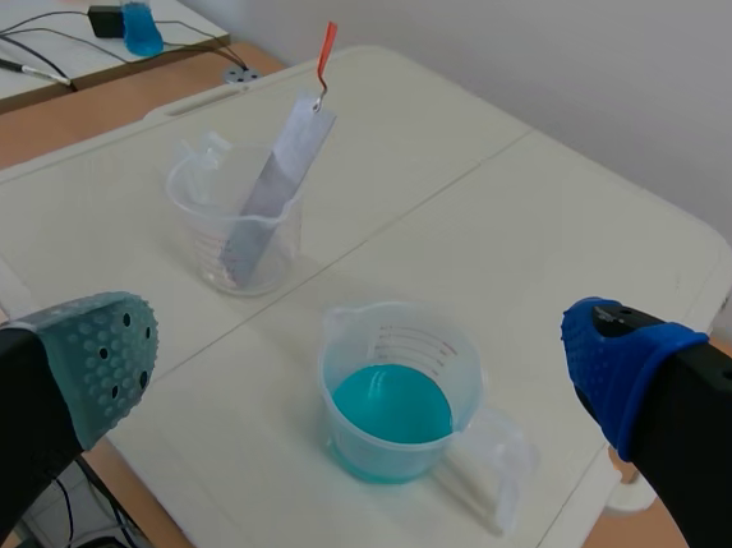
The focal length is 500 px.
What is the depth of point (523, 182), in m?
0.54
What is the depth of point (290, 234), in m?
0.36
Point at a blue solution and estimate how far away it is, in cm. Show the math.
Location: (141, 35)
Endpoints: (125, 29), (157, 27)
Apparent size = √((157 − 125)² + (29 − 27)²) = 32 px
Real size ≈ 5.7 cm
Distance = focal length × real size ÷ apparent size = 500 × 5.7 ÷ 32 = 89.1 cm
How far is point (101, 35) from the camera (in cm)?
97.4
